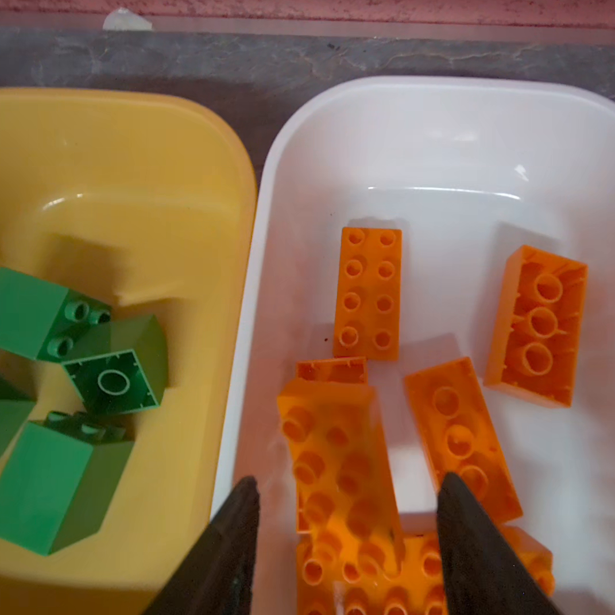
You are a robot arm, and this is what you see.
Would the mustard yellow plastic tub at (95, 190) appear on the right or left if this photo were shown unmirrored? Left.
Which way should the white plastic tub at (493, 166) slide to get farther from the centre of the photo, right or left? Right.
